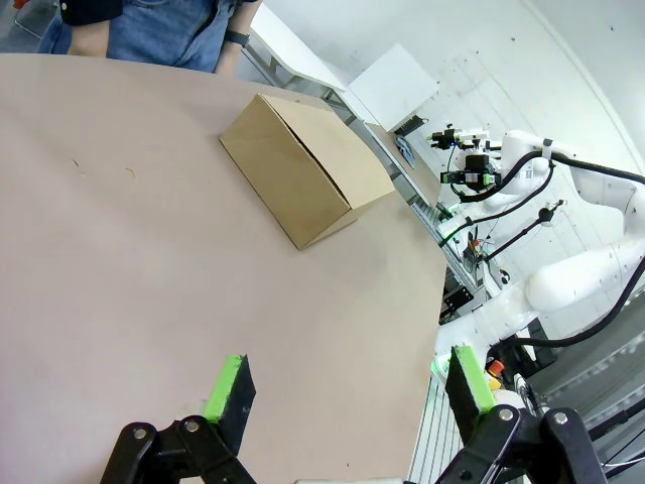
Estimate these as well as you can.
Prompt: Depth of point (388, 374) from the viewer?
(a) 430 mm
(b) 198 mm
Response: a

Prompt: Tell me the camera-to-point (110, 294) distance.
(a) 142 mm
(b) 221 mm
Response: b

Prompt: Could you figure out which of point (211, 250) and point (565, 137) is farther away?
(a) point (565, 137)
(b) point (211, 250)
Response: a

